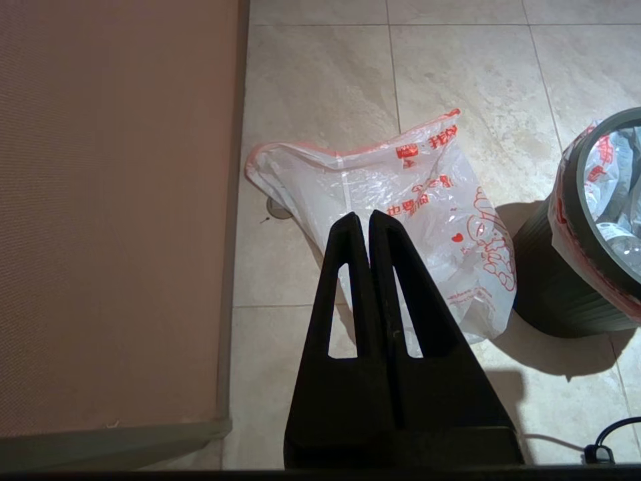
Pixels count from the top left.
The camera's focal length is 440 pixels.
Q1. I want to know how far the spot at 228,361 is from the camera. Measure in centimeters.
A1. ~63.7 cm

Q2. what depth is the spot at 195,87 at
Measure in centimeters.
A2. ~54.6 cm

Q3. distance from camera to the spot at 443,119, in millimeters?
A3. ~766 mm

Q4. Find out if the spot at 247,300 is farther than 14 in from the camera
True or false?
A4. true

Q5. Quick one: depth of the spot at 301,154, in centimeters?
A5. ~75.8 cm

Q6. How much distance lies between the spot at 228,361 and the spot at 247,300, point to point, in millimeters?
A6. ~100 mm

